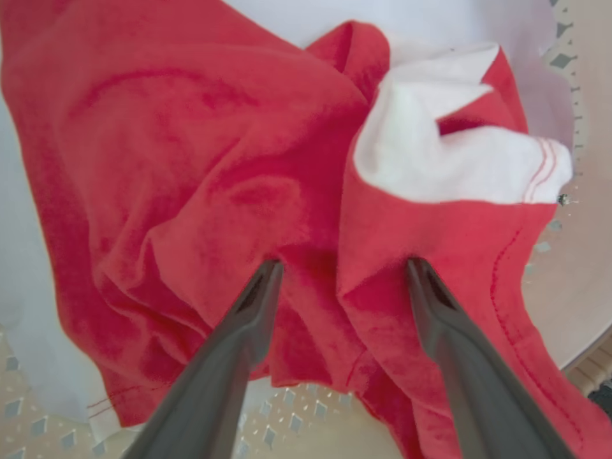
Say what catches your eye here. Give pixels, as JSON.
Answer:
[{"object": "red cloth", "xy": [185, 159]}]

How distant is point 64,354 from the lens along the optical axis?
0.498ft

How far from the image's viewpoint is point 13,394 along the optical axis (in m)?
0.135

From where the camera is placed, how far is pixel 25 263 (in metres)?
0.146

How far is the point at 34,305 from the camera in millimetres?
148

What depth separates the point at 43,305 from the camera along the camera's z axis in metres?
0.149

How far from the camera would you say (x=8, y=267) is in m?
0.144
